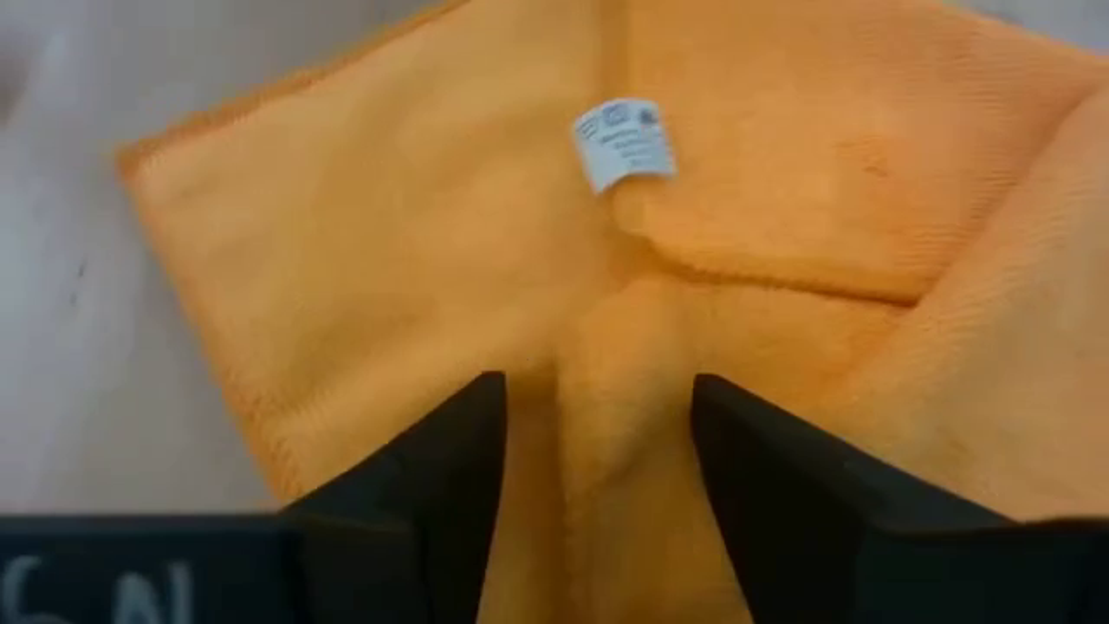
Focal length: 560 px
How far away does the white tag near (622, 143) sit from the point where this was shot? Use inches. No need to be exact. Digits only.
5
would the white tag near (622, 143) be more than 0.39 inches across
yep
